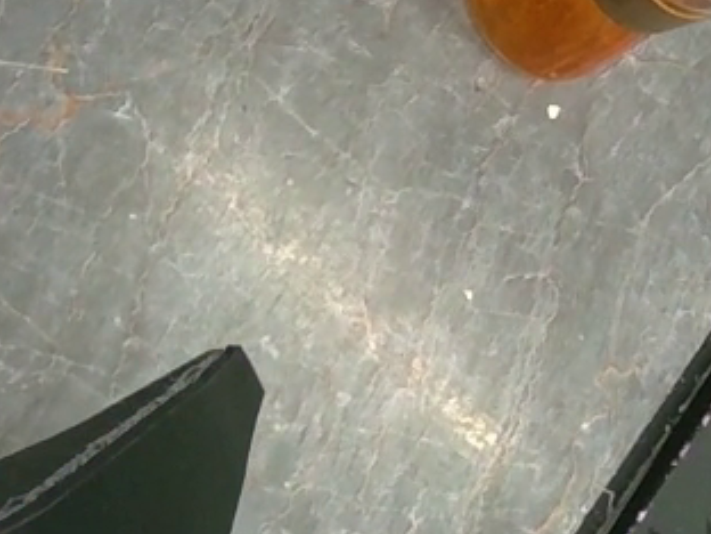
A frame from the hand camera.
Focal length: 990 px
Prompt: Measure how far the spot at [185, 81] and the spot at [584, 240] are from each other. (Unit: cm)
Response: About 20.1 centimeters apart.

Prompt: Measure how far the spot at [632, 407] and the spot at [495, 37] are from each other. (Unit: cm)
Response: About 19.7 centimeters apart.

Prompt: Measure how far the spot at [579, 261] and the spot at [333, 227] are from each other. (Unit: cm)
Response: About 12.8 centimeters apart.

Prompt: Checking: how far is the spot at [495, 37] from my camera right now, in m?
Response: Maybe 0.444 meters.

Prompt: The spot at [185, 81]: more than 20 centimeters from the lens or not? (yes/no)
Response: yes

